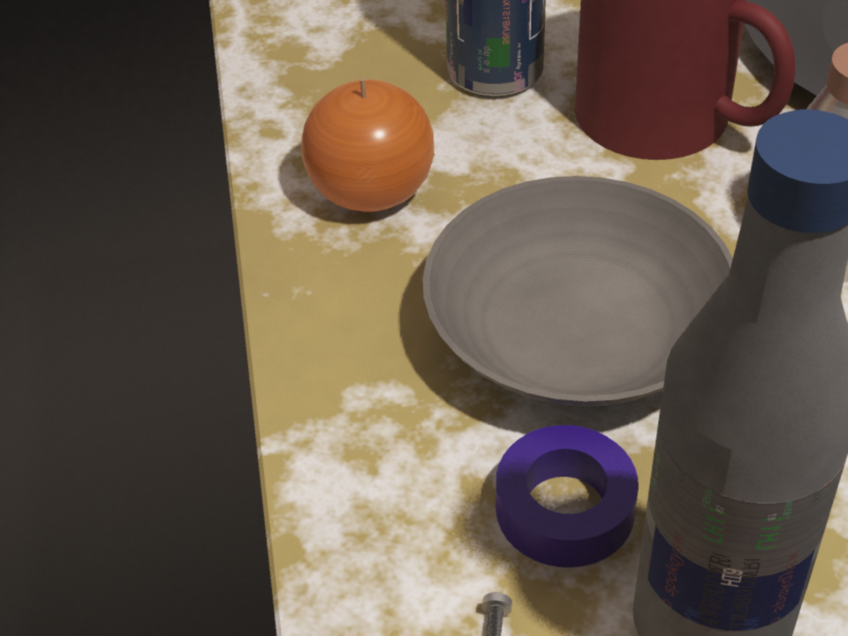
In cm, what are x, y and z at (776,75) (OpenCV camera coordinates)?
(16.7, -11.5, 65.8)

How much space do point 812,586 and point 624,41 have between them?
275mm

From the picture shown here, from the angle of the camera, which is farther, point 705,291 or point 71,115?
point 71,115

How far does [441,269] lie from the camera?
0.624 metres

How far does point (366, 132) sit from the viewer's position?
0.648m

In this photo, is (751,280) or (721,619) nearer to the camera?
(751,280)

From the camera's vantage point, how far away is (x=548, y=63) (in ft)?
2.526

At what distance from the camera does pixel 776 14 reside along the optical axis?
2.532 ft

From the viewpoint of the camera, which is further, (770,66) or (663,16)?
(770,66)

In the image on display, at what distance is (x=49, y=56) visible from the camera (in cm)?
206.9

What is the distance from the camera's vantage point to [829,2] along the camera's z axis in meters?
0.793

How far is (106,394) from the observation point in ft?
5.276

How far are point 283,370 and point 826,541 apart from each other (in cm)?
24.3

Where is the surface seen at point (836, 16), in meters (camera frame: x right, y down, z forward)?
(0.234, -0.171, 0.784)

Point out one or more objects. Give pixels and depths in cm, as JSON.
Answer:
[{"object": "mug", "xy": [670, 73], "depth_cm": 67.1}]

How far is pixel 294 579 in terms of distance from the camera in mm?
546

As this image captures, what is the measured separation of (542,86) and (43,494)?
951 millimetres

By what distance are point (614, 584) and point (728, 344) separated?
0.558 feet
